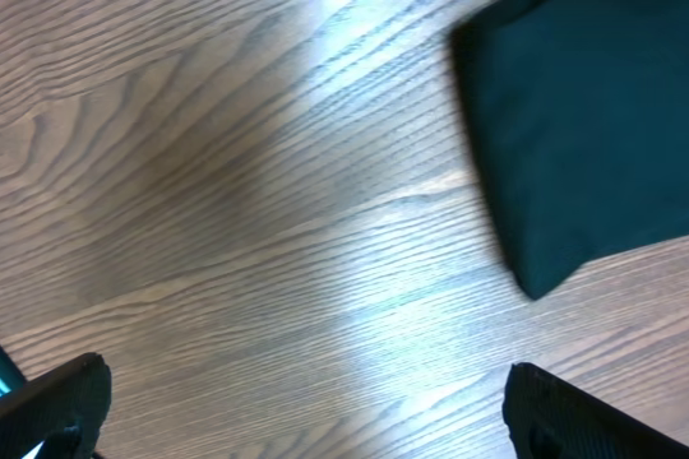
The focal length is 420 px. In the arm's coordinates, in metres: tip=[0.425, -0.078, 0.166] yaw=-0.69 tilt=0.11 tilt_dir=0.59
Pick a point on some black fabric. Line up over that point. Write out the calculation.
Black fabric: at (587, 72)
Spot straight below the gripper: (300, 189)
Error right in the picture ≈ 0.162 m
Error up in the picture ≈ 0.072 m
Picture right, in the arm's axes = (cos(yaw), sin(yaw)) = (cos(-0.69), sin(-0.69)) = (0.771, -0.637)
Picture up, in the arm's axes = (-sin(yaw), cos(yaw)) = (0.637, 0.771)
Move = error right * picture right + error up * picture up = 0.162 * (0.771, -0.637) + 0.072 * (0.637, 0.771) = (0.171, -0.048) m
Target = tip + move = (0.425, -0.078) + (0.171, -0.048) = (0.596, -0.126) m
Length of the move = sqrt(0.171^2 + (-0.048)^2) = 0.178 m
Lined up already (within 0.02 m)? 0.178 >= 0.02, so no
